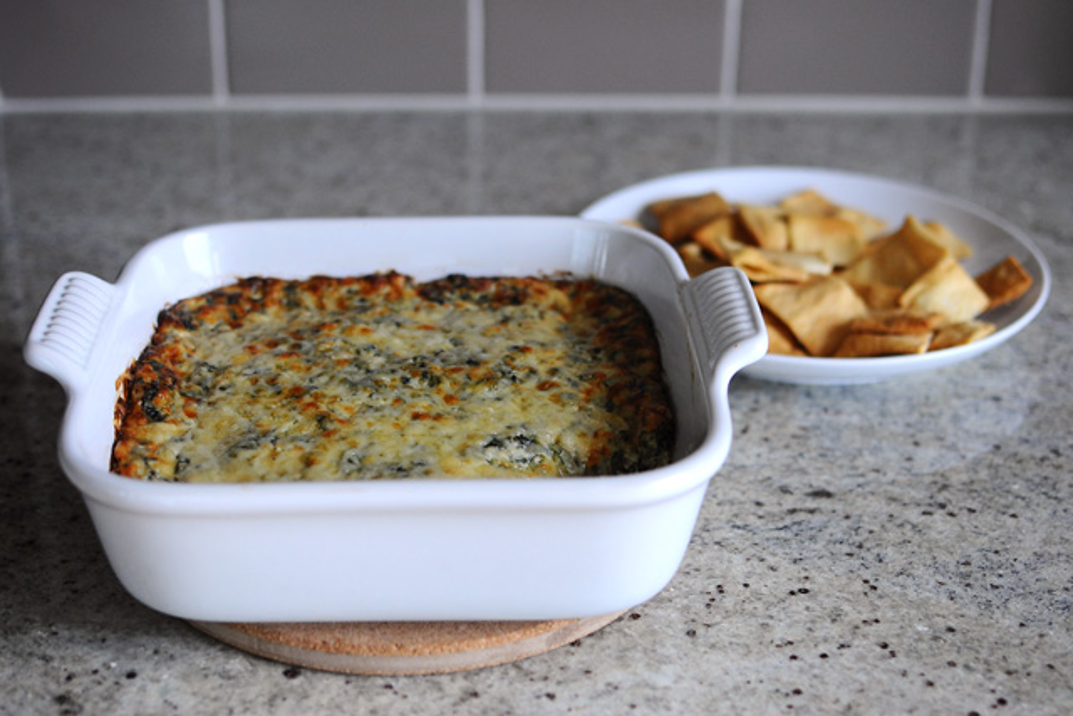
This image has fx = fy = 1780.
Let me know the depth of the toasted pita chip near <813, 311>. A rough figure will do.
~749 mm
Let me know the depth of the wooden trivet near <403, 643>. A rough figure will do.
~583 mm
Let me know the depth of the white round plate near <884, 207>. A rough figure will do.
~924 mm
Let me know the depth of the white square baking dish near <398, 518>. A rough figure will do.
~536 mm
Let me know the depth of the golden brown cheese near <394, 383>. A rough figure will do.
~631 mm
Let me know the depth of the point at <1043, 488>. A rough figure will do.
~697 mm
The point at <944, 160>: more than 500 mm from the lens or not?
yes
